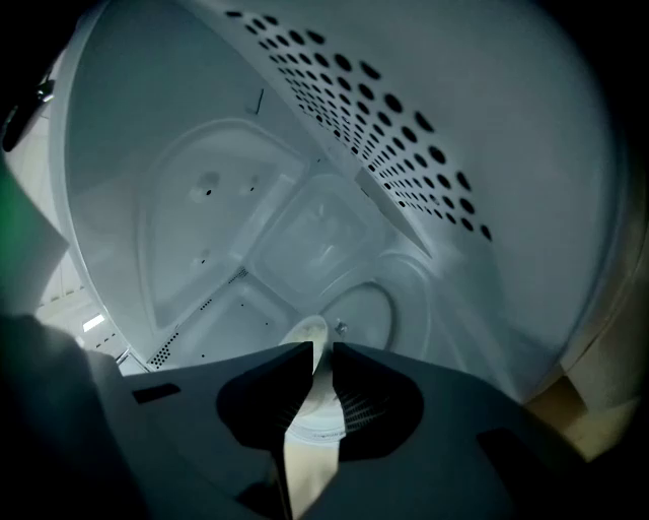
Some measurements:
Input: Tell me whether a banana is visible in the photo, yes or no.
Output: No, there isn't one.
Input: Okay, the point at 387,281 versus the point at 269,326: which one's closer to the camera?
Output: the point at 387,281
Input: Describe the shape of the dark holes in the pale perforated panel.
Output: The holes are round to oval.
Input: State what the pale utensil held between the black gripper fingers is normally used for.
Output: Scooping or stirring food
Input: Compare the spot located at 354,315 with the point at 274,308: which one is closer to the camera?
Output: the spot located at 354,315
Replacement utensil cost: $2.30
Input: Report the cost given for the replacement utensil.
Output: The replacement utensil costs $2.30.
